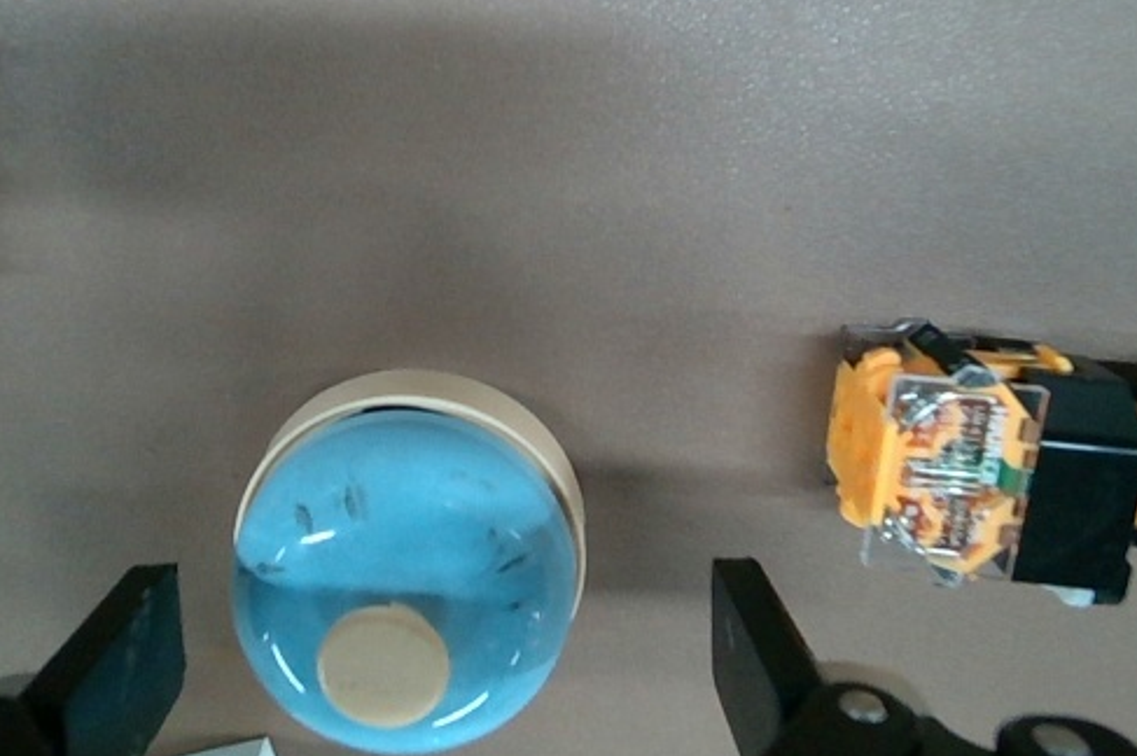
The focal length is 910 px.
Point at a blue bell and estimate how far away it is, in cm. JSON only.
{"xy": [409, 558], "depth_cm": 13.8}
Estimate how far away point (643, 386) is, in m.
0.17
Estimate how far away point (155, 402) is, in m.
0.17
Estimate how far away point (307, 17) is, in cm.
15.3
